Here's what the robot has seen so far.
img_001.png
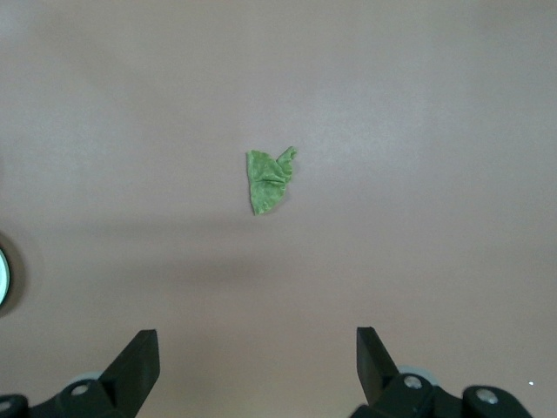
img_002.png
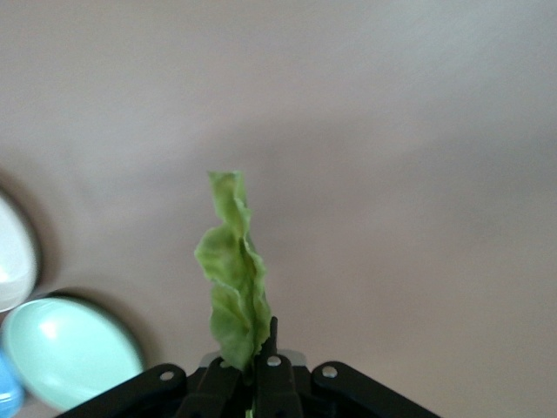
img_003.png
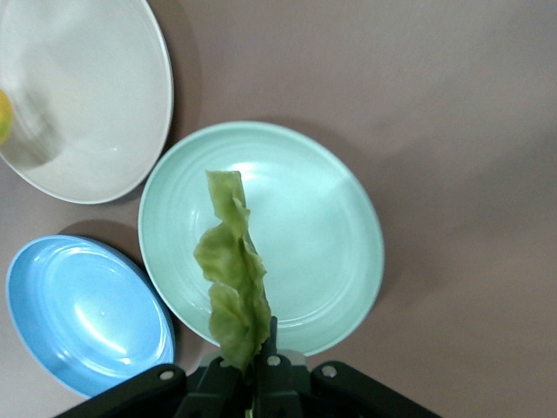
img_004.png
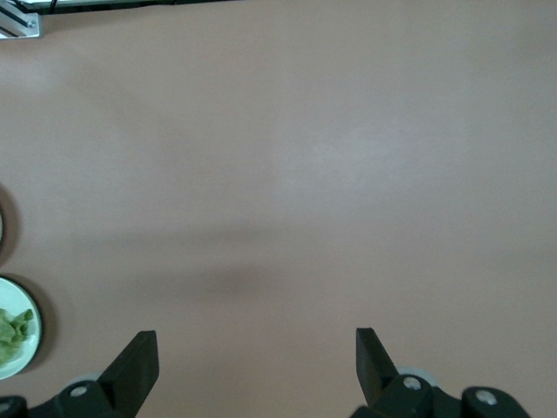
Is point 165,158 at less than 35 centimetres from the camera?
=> nope
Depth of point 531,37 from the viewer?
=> 54.9 centimetres
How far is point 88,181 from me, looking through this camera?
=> 61.2 centimetres
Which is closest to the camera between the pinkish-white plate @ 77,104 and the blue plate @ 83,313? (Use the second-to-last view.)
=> the pinkish-white plate
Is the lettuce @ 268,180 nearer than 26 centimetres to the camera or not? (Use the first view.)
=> nope
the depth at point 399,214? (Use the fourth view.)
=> 58.2 centimetres
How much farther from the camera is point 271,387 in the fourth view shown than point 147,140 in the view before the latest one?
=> 35.1 centimetres
